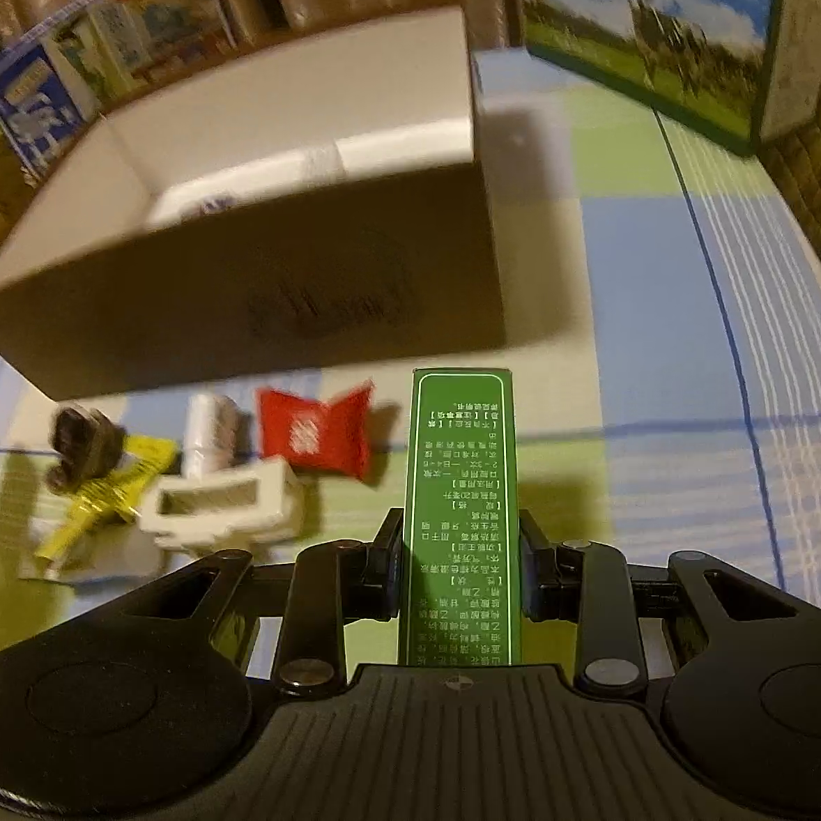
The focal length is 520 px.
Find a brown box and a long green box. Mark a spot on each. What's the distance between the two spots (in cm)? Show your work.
Brown box: at (251, 304), depth ~ 23.2 cm
Long green box: at (460, 493), depth ~ 12.4 cm
Gap in the image plane ~ 12.0 cm
Depth gap = 23.2 - 12.4 = 10.8 cm
Distance = sqrt(gap in the image plane**2 + depth gap**2) = sqrt(12.0**2 + 10.8**2) = 16.1 cm
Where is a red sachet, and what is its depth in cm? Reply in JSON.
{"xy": [313, 433], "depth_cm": 23.7}
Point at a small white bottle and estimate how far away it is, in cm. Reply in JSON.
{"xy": [213, 431], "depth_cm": 24.7}
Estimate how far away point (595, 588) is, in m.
0.080
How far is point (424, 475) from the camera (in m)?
0.126
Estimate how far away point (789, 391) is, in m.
0.230
